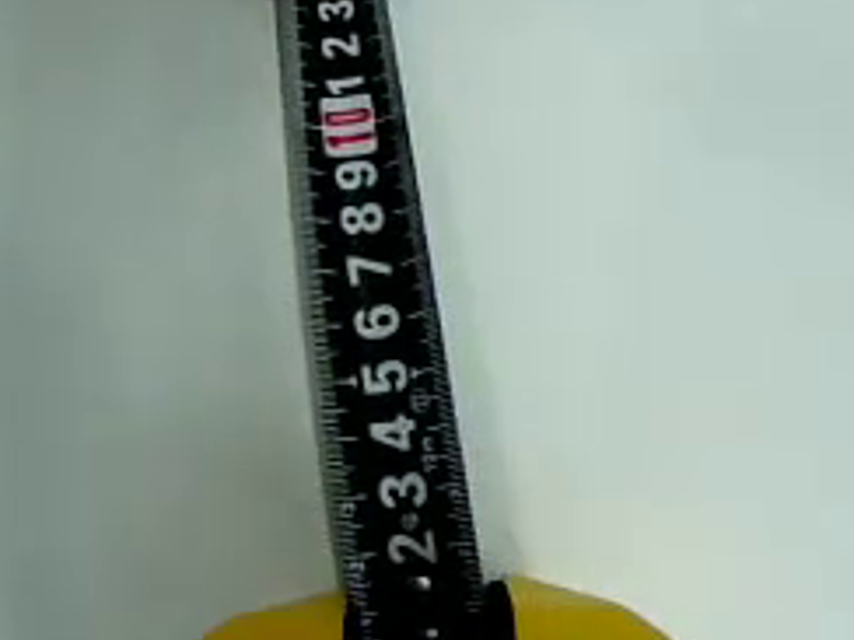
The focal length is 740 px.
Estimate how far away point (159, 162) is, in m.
0.16
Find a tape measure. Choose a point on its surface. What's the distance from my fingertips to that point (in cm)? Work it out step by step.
Where the fingertips would meet: pixel (461, 583), depth ≈ 12.5 cm
Tape measure: pixel (400, 515), depth ≈ 11.6 cm
Ahead = object depth - fingertip depth = 11.6 - 12.5 = -0.9 cm
Right of the fingertips ≈ -1.0 cm
Down from the fingertips ≈ -1.7 cm
Distance = √(ahead² + right² + down²) = √((-0.9)² + (-1.0)² + (-1.7)²) = 2.2 cm
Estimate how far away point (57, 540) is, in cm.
13.2
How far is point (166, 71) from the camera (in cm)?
16.4
